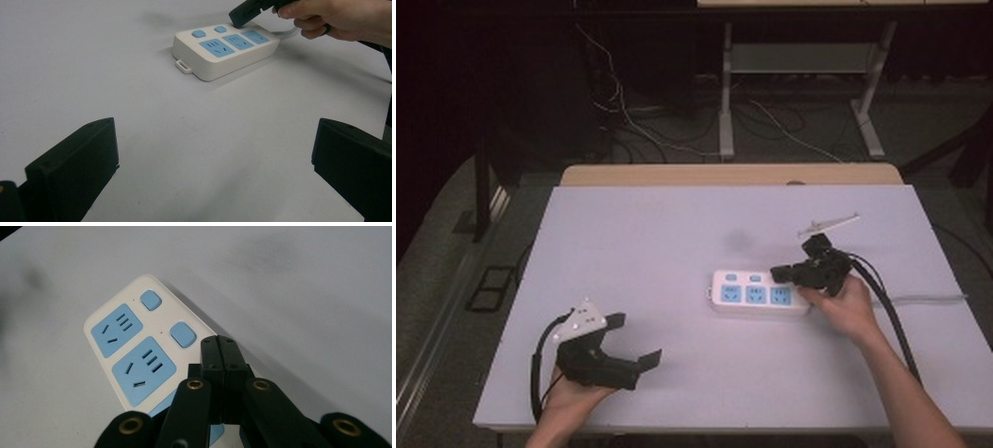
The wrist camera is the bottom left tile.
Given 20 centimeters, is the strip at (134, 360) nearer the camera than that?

yes

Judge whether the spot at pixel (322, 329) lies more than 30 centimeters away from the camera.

no

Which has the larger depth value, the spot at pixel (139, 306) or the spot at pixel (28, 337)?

The spot at pixel (28, 337), I'd say.

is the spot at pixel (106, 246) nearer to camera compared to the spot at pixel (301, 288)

no

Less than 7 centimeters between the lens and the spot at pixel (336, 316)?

no

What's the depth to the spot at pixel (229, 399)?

That's 7.7 centimeters.

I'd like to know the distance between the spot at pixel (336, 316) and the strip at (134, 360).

I get 13.8 centimeters.

